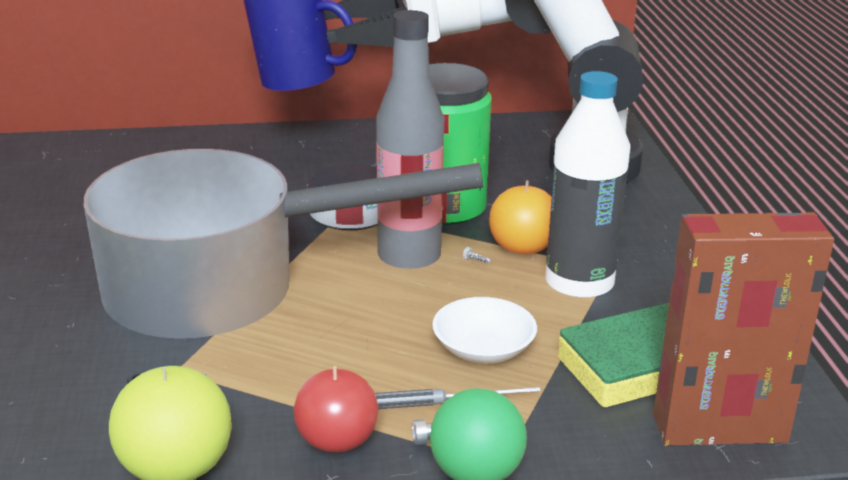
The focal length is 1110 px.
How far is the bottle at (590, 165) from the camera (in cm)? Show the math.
Physical size ≈ 19.8 cm
Opposite edges: (577, 295), (600, 72)
Size in pixels = √((600 − 577)² + (295 − 72)²) = 224 px
Distance = focal length × physical size ÷ size in pixels = 1110 × 19.8 ÷ 224 = 98.1 cm
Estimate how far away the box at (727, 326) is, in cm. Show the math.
Physical size ≈ 9.8 cm
Opposite edges: (667, 318), (811, 339)
Size in pixels = √((811 − 667)² + (339 − 318)²) = 146 px
Distance = focal length × physical size ÷ size in pixels = 1110 × 9.8 ÷ 146 = 74.5 cm
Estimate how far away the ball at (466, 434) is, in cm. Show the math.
Physical size ≈ 6.5 cm
Opposite edges: (430, 434), (526, 434)
Size in pixels = 526 − 430 = 96 px
Distance = focal length × physical size ÷ size in pixels = 1110 × 6.5 ÷ 96 = 75.2 cm
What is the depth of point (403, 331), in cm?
93.8
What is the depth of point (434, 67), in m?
1.08
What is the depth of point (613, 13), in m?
1.35
